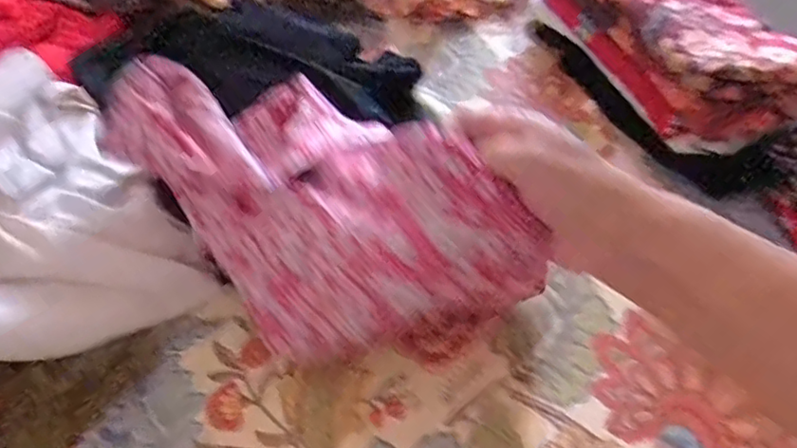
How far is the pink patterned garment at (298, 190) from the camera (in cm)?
43.5
